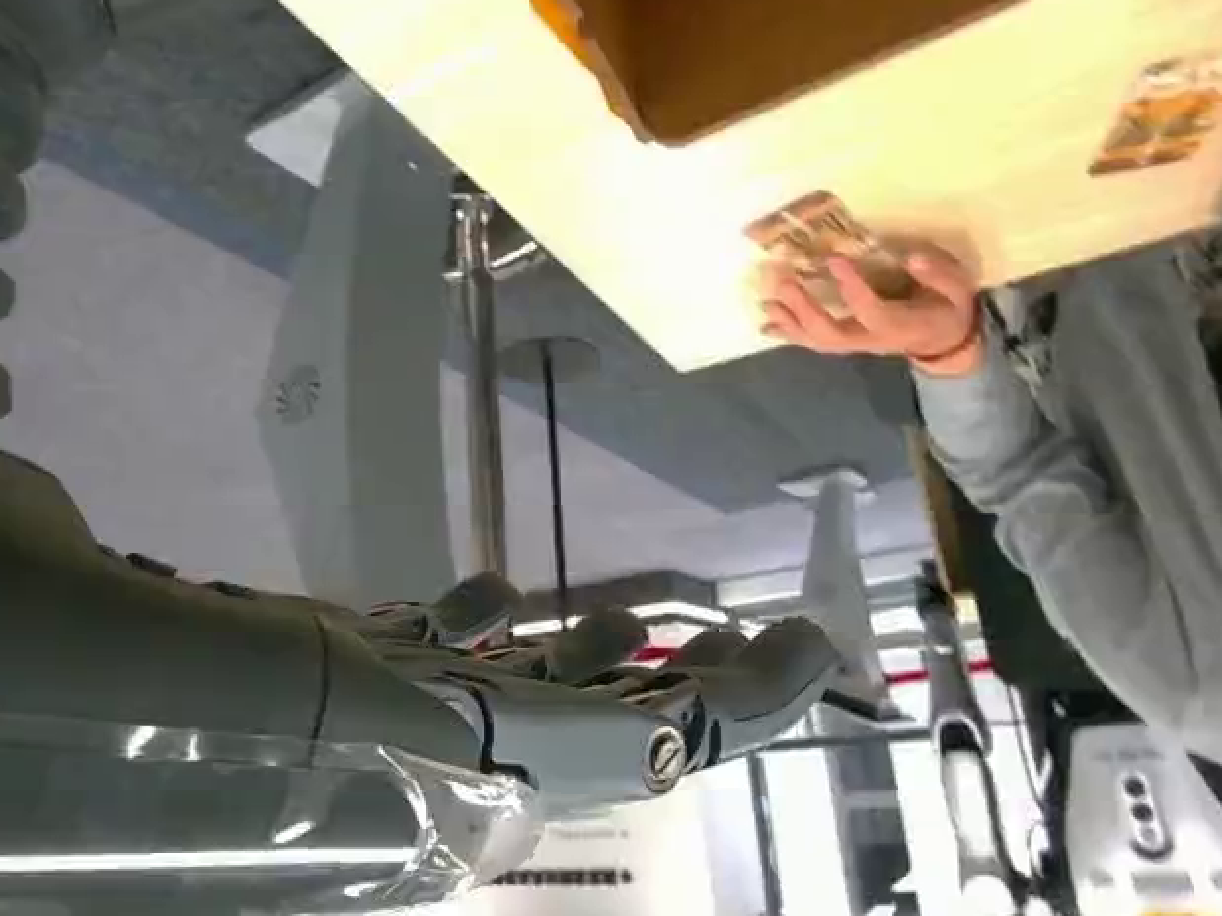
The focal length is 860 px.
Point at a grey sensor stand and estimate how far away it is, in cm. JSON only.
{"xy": [350, 415], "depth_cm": 116.5}
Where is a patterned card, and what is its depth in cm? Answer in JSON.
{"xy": [806, 231], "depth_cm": 49.9}
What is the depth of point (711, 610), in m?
5.791
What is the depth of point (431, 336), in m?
1.345
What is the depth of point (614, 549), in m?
4.685
